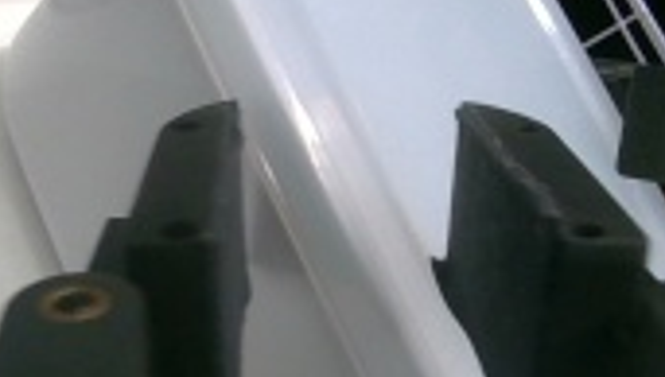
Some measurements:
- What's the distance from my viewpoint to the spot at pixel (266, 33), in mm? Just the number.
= 183
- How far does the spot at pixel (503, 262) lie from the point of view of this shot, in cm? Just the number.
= 10
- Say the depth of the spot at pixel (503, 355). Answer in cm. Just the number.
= 10
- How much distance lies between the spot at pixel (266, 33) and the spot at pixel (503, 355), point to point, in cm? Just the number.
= 10
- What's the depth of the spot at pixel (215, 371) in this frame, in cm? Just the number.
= 9
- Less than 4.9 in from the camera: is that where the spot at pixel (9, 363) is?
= yes
